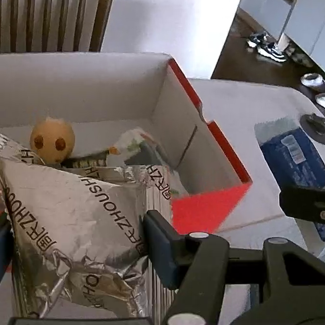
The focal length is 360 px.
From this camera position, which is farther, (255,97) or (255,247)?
(255,97)

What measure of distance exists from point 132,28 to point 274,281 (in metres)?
1.274

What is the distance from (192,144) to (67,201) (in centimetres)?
30.7

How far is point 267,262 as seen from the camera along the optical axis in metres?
0.089

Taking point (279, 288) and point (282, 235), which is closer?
point (279, 288)

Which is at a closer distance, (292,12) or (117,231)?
(117,231)

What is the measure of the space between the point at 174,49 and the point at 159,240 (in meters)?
1.352

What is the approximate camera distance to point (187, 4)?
124.7 cm

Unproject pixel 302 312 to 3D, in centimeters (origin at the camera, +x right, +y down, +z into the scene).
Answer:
(3.0, 3.0, 6.6)

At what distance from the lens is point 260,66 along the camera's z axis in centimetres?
250.2

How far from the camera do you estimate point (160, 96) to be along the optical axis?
49.0cm

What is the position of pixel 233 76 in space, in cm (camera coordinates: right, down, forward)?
(47.7, -54.7, 229.7)

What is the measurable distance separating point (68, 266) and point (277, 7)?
291.5cm

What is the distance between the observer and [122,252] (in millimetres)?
128

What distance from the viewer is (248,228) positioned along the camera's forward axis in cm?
44.9

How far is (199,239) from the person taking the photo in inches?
4.15

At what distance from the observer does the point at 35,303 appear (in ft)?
0.377
